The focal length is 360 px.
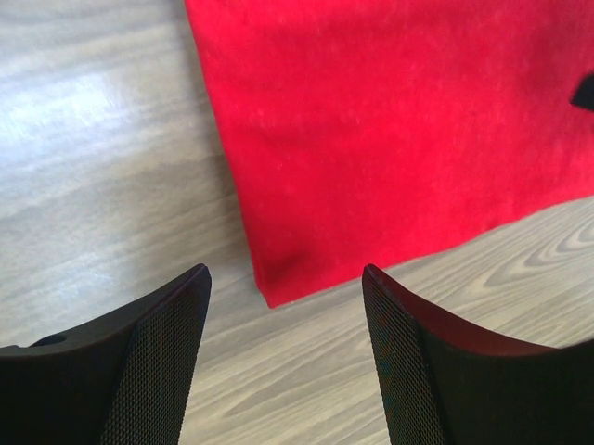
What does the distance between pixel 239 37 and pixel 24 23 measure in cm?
7.6

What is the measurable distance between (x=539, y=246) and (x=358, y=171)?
0.549ft

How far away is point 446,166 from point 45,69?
18.2 cm

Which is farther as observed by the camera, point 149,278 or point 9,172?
point 149,278

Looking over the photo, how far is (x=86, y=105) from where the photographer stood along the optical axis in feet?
0.467

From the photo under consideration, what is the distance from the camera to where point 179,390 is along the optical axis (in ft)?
0.369

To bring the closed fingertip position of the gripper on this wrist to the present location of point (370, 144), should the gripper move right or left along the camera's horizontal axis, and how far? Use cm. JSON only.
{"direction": "right", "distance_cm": 4.0}

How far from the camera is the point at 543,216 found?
24.6 centimetres

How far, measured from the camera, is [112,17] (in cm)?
13.6

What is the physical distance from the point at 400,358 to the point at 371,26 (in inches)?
5.39

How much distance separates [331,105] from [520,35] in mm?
110

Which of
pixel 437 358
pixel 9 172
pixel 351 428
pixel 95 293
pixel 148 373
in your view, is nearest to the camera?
pixel 437 358

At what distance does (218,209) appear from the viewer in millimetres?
172

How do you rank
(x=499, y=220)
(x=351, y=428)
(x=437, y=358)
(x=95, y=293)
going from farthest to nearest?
1. (x=351, y=428)
2. (x=499, y=220)
3. (x=95, y=293)
4. (x=437, y=358)

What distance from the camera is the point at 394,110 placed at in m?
0.172

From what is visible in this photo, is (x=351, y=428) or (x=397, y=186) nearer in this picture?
(x=397, y=186)

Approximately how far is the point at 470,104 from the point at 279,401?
7.91 inches

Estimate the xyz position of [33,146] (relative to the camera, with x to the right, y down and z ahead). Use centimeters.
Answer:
(-10.4, -3.1, 14.1)

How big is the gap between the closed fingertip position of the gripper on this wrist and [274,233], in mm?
25

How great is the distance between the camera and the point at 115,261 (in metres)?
0.165

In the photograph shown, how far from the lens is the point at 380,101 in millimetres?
169

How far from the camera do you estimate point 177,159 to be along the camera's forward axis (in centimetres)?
16.0

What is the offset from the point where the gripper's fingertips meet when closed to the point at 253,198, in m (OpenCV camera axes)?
(-0.014, -0.031, 0.012)

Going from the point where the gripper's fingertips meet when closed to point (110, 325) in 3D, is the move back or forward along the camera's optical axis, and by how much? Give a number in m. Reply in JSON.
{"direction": "back", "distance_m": 0.064}

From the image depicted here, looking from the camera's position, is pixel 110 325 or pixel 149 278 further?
pixel 149 278

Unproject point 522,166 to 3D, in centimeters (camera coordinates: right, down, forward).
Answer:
(12.7, -3.4, 20.4)

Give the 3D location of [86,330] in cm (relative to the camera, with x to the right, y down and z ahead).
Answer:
(-4.9, 2.4, 8.3)
